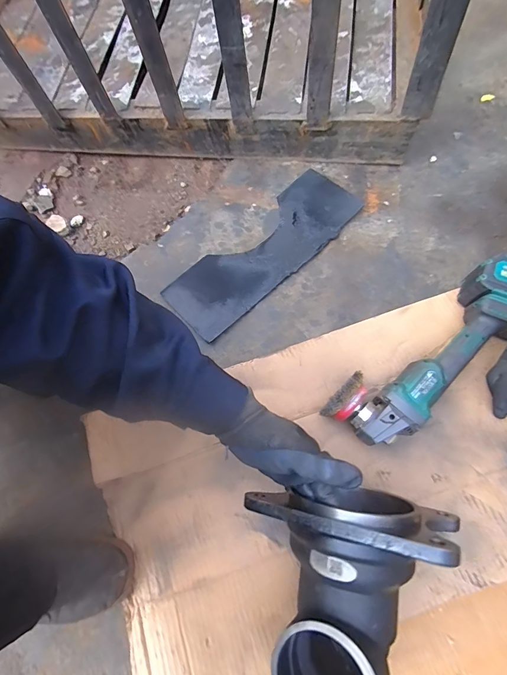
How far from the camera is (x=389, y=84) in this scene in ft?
2.157

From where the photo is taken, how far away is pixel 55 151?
820mm

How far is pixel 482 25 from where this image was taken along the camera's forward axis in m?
0.897

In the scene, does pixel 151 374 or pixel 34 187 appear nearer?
pixel 151 374

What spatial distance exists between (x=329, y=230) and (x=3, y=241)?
55.6 cm

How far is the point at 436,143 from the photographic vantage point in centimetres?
75.3

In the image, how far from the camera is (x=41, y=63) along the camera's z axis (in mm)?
771

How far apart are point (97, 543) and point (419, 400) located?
0.484 m

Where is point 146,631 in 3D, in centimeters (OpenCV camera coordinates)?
(-14.2, 39.2, 47.7)

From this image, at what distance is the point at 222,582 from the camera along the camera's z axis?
0.487 m

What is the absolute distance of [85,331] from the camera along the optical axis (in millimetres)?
280

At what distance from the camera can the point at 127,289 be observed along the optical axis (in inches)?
12.31

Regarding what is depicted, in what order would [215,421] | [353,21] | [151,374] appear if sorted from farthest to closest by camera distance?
[353,21], [215,421], [151,374]

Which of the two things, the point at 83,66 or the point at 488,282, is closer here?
the point at 488,282

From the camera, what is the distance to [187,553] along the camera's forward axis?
1.652 feet

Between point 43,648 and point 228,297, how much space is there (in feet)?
1.913

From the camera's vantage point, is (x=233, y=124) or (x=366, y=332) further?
(x=233, y=124)

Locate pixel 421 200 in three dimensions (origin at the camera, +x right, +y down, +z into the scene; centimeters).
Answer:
(32.6, -26.6, 69.9)

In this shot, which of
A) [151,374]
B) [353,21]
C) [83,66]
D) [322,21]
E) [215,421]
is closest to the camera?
[151,374]

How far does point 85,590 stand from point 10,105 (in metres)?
0.901

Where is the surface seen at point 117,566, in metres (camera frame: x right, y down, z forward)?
(-0.185, 0.313, 0.489)

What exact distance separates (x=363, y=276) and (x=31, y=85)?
0.705 meters

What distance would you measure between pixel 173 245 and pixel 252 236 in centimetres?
15.4
